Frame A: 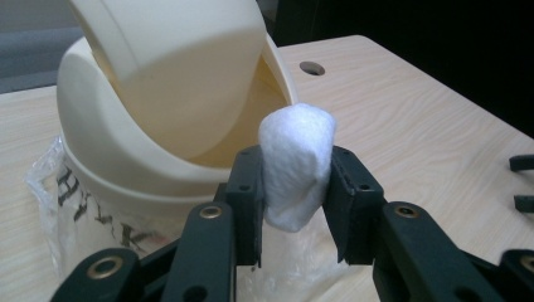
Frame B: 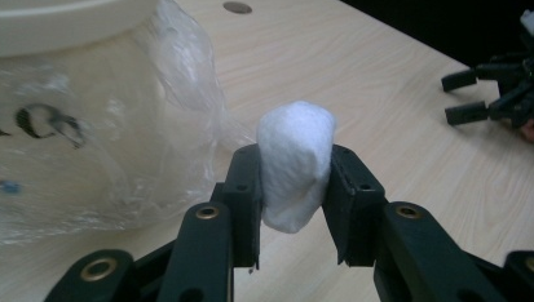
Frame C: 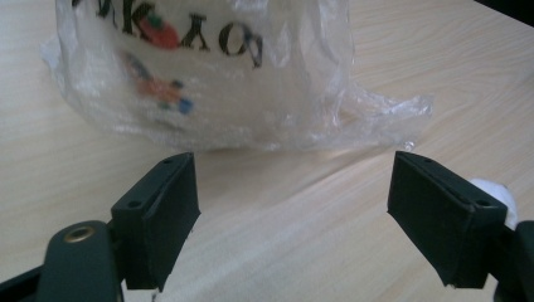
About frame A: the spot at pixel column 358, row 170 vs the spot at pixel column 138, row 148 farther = the spot at pixel column 138, row 148
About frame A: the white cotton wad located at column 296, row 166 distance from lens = 0.09 metres
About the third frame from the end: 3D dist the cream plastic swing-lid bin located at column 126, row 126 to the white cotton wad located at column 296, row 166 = 0.07 metres
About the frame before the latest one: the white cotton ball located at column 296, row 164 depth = 0.09 metres
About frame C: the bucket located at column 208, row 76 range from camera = 0.15 metres
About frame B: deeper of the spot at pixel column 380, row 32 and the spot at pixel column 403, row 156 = the spot at pixel column 380, row 32
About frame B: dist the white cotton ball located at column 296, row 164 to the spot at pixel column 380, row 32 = 0.52 metres
